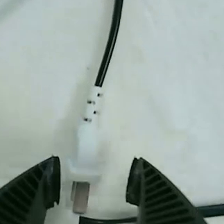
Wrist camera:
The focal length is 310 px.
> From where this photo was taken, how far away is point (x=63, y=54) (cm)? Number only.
13.9
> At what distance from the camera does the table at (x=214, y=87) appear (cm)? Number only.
13.8
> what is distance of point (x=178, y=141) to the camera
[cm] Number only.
14.4
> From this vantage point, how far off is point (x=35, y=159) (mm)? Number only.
149
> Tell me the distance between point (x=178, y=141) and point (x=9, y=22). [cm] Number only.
9.2
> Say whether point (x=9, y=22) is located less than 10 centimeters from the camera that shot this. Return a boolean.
false
